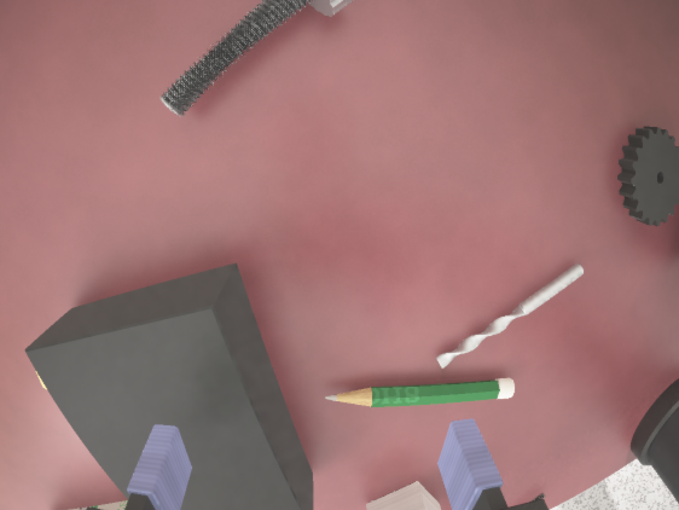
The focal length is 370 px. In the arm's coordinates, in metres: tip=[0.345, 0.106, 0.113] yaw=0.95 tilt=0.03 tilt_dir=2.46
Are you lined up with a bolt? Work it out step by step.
Bolt: pixel (237, 45)
Going straight down, the gripper lands at: (312, 360)
Offset right in the image: about -0.023 m
Offset up in the image: about 0.132 m
Image right, in the arm's axes = (cos(yaw), sin(yaw)) = (cos(0.95), sin(0.95)) = (0.582, 0.813)
Image up, in the arm's axes = (-sin(yaw), cos(yaw)) = (-0.813, 0.582)
Move = offset right * image right + offset up * image up = -0.023 * (0.582, 0.813) + 0.132 * (-0.813, 0.582) = (-0.121, 0.058) m
New position = tip + move = (0.345, 0.106) + (-0.121, 0.058) = (0.224, 0.164) m
Length of the move = sqrt((-0.121)^2 + 0.058^2) = 0.134 m
Lined up (within 0.02 m)? 0.134 >= 0.02, so no
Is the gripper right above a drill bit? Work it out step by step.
Drill bit: pixel (518, 311)
Going straight down, the gripper lands at: (312, 360)
Offset right in the image: about 0.098 m
Offset up in the image: about 0.025 m
Image right, in the arm's axes = (cos(yaw), sin(yaw)) = (cos(0.95), sin(0.95)) = (0.582, 0.813)
Image up, in the arm's axes = (-sin(yaw), cos(yaw)) = (-0.813, 0.582)
Move = offset right * image right + offset up * image up = 0.098 * (0.582, 0.813) + 0.025 * (-0.813, 0.582) = (0.037, 0.094) m
New position = tip + move = (0.345, 0.106) + (0.037, 0.094) = (0.382, 0.200) m
Length of the move = sqrt(0.037^2 + 0.094^2) = 0.101 m
Lined up (within 0.02 m)? 0.101 >= 0.02, so no
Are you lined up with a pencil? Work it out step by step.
Pencil: pixel (428, 393)
Going straight down, the gripper lands at: (312, 360)
Offset right in the image: about 0.055 m
Offset up in the image: about -0.016 m
Image right, in the arm's axes = (cos(yaw), sin(yaw)) = (cos(0.95), sin(0.95)) = (0.582, 0.813)
Image up, in the arm's axes = (-sin(yaw), cos(yaw)) = (-0.813, 0.582)
Move = offset right * image right + offset up * image up = 0.055 * (0.582, 0.813) + (-0.016) * (-0.813, 0.582) = (0.045, 0.035) m
New position = tip + move = (0.345, 0.106) + (0.045, 0.035) = (0.390, 0.141) m
Length of the move = sqrt(0.045^2 + 0.035^2) = 0.057 m
Lined up (within 0.02 m)? 0.057 >= 0.02, so no
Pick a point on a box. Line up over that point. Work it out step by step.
Box: pixel (191, 384)
Going straight down, the gripper lands at: (312, 360)
Offset right in the image: about -0.044 m
Offset up in the image: about 0.018 m (measured parallel to the ground, though from here the point appears below the landing spot)
Image right, in the arm's axes = (cos(yaw), sin(yaw)) = (cos(0.95), sin(0.95)) = (0.582, 0.813)
Image up, in the arm's axes = (-sin(yaw), cos(yaw)) = (-0.813, 0.582)
Move = offset right * image right + offset up * image up = -0.044 * (0.582, 0.813) + 0.018 * (-0.813, 0.582) = (-0.040, -0.025) m
New position = tip + move = (0.345, 0.106) + (-0.040, -0.025) = (0.305, 0.081) m
Length of the move = sqrt((-0.040)^2 + (-0.025)^2) = 0.047 m
Lined up before moving (within 0.02 m)? 0.047 >= 0.02, so no
